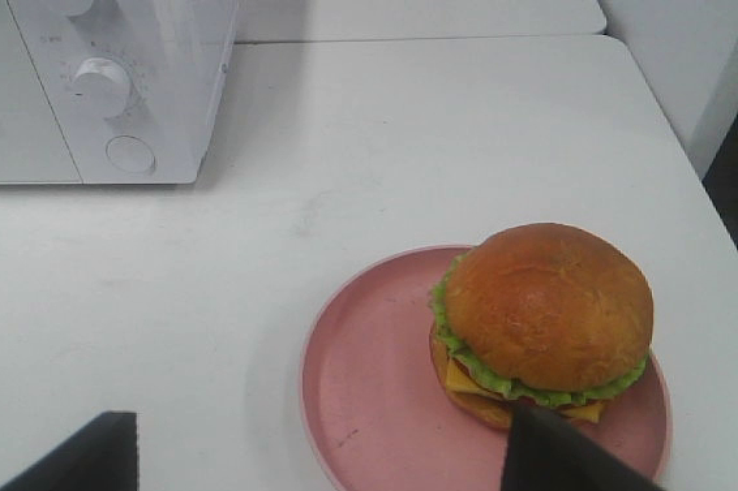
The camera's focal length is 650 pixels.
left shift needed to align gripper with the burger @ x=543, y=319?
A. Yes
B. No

B. No

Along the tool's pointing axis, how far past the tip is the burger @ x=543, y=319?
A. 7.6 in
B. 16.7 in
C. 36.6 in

A. 7.6 in

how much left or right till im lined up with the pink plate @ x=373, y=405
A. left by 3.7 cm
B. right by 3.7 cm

B. right by 3.7 cm

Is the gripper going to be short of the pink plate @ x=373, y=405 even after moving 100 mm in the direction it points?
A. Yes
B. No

A. Yes

